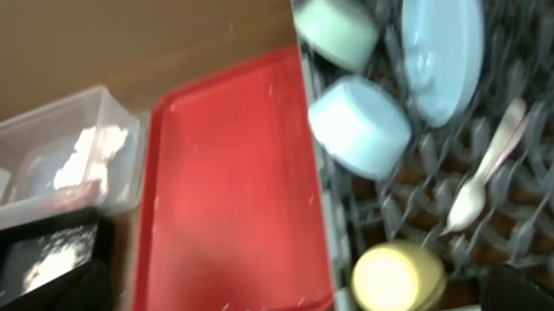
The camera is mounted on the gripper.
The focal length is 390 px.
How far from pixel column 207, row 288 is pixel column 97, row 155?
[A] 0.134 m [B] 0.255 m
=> [B]
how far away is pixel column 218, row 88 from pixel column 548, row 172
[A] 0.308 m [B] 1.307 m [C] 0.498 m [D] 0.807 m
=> [C]
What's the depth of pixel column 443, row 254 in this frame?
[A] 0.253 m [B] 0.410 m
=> [B]
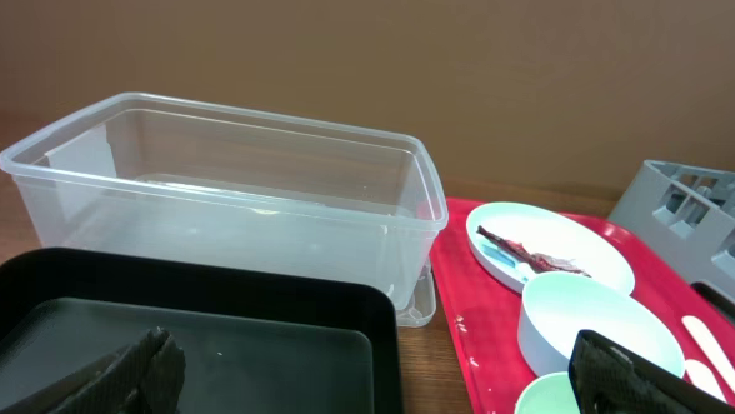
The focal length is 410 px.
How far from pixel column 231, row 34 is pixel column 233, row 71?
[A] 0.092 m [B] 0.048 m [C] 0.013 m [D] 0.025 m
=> [B]
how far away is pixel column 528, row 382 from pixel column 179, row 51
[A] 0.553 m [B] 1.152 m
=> [A]
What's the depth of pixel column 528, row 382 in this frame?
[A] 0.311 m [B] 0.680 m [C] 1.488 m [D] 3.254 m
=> [A]
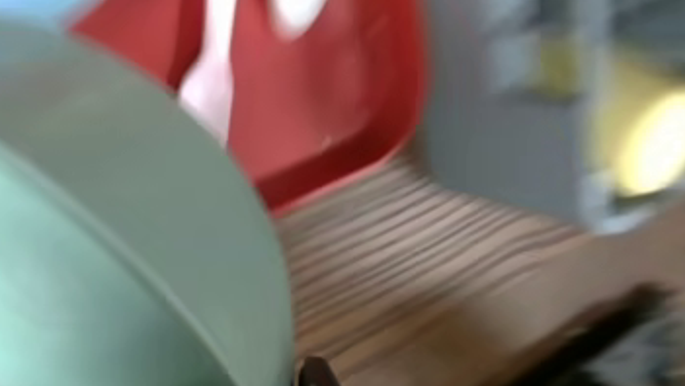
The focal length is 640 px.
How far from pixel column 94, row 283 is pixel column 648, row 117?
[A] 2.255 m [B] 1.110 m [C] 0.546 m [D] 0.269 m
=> [D]
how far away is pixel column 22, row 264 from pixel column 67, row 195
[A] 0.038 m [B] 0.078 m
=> [B]
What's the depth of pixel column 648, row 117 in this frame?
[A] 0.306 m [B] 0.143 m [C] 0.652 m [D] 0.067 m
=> [A]
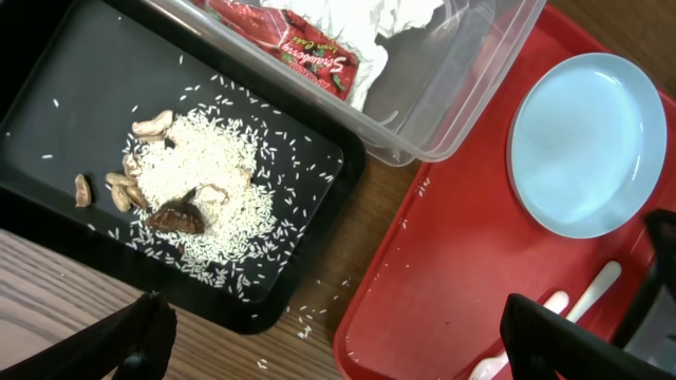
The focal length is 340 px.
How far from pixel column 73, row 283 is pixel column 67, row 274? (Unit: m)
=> 0.009 m
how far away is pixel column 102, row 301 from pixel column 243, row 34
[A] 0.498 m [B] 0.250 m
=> [B]
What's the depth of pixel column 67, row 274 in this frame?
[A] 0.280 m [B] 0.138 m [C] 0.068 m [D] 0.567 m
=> [A]
